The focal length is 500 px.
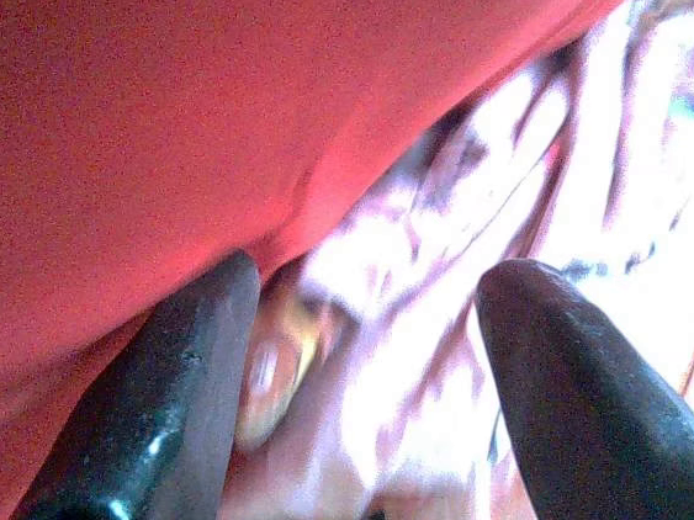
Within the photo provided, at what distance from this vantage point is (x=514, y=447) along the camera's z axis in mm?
88

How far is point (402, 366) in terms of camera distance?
26.8cm

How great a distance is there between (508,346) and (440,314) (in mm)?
189

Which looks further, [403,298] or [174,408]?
[403,298]

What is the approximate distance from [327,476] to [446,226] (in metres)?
0.150

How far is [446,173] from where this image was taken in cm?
29.4

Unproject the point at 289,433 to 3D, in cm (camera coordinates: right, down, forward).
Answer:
(-3.1, 9.4, 27.1)

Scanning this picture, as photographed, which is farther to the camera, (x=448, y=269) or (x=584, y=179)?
(x=584, y=179)

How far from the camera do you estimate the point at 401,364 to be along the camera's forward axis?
26.8 centimetres

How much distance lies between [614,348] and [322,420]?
21.2cm

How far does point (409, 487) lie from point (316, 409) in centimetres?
7.0

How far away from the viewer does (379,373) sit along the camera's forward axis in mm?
264

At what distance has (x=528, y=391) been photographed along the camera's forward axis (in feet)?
0.267

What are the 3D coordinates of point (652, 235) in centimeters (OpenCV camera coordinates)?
(22.7, -1.8, 37.4)

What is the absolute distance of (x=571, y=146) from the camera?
33.1cm

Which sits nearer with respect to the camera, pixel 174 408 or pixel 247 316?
pixel 174 408

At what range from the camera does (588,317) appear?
0.075 m
